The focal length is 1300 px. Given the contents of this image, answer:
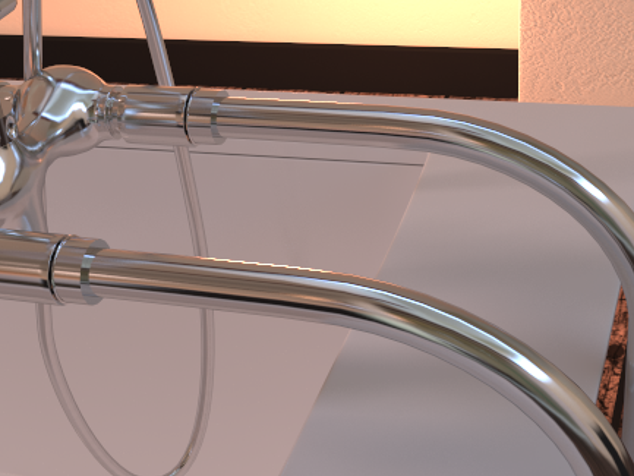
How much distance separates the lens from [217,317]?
1089 mm

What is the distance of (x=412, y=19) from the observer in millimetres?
2566

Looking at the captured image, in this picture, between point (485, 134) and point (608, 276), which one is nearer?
point (485, 134)

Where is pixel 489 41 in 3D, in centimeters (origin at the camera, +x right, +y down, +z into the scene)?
(33, -38, 255)

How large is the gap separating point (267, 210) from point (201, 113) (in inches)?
14.0

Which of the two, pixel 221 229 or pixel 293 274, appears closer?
pixel 293 274

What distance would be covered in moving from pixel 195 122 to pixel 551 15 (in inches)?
52.3

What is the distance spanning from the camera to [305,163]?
98 cm

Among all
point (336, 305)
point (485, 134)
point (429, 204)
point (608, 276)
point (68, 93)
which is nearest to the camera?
point (336, 305)

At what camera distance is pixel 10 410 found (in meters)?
1.21

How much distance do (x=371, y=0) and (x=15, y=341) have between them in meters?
1.55

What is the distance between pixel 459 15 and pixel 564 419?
209 centimetres

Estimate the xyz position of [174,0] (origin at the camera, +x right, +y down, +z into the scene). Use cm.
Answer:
(-30, -49, 269)

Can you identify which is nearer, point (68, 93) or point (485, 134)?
point (485, 134)

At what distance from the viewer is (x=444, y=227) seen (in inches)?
33.2

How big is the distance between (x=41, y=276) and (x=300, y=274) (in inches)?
4.4

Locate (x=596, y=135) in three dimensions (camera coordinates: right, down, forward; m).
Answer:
(0.20, -0.07, 0.94)

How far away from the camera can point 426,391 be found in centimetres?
70

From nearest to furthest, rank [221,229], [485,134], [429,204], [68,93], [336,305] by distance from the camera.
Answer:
[336,305]
[485,134]
[68,93]
[429,204]
[221,229]

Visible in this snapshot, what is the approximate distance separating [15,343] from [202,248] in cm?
34

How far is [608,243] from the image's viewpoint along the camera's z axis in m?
0.64

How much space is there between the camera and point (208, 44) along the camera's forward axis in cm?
270

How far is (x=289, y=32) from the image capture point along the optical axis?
2.66 m
